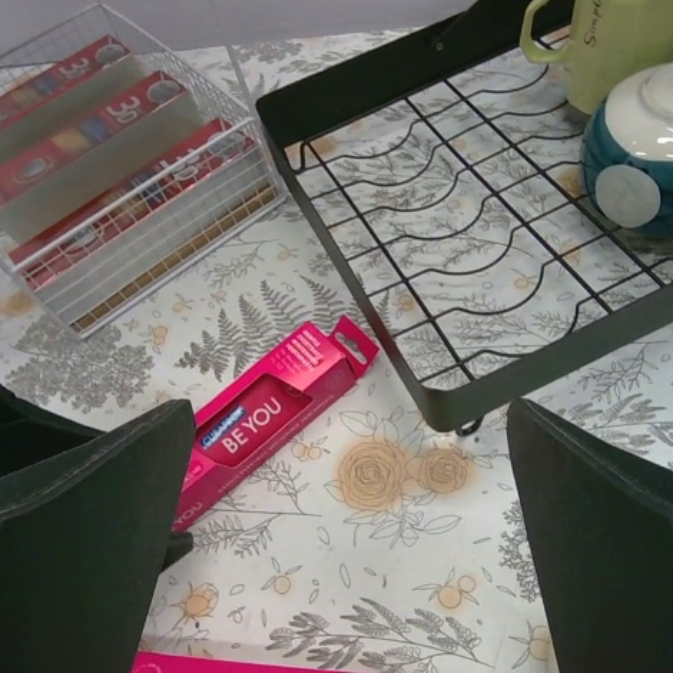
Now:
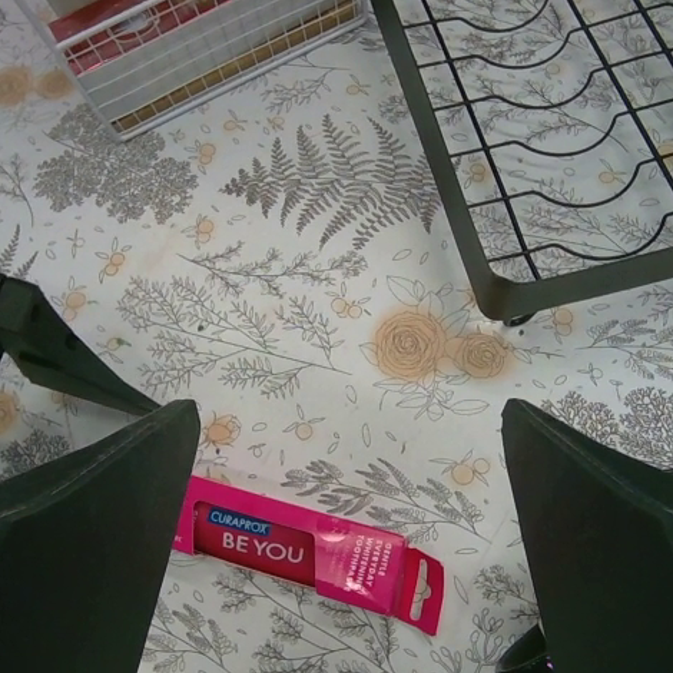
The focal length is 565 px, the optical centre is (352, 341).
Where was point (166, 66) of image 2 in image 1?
[114, 268]
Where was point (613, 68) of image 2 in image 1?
[501, 193]
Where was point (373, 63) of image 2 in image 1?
[297, 230]
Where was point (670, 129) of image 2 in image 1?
[567, 232]
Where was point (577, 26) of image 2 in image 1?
[463, 167]
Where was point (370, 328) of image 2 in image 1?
[331, 466]
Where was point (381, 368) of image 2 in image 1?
[349, 503]
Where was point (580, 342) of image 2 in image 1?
hidden
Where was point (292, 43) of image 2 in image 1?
[225, 228]
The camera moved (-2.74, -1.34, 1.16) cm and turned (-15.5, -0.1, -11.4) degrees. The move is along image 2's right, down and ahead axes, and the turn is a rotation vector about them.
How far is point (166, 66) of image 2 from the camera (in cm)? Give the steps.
Match in image 1: (114, 268)
Lens distortion: small
Corrected for the turn = (114, 268) rotated by (15.5, 0.1, 11.4) degrees = (131, 52)
Shift in x = 131 - 166 = -35 px
Pixels from centre = 131 - 352 = -221 px
Depth = (focal length * move right - pixels from centre * move ahead) / shift = (565 * (-2.74) - (-221) * 1.16) / (-35) = (-1548.1 - (-256.36)) / (-35) = -1291.74 / (-35) = 36.9 cm
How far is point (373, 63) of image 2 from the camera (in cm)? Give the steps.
Match in image 1: (297, 230)
Lens distortion: small
Corrected for the turn = (297, 230) rotated by (15.5, 0.1, 11.4) degrees = (334, 49)
Shift in x = 334 - 373 = -39 px
Pixels from centre = 334 - 352 = -18 px
Depth = (focal length * move right - pixels from centre * move ahead) / shift = (565 * (-2.74) - (-18) * 1.16) / (-39) = (-1548.1 - (-20.88)) / (-39) = -1527.22 / (-39) = 39.2 cm
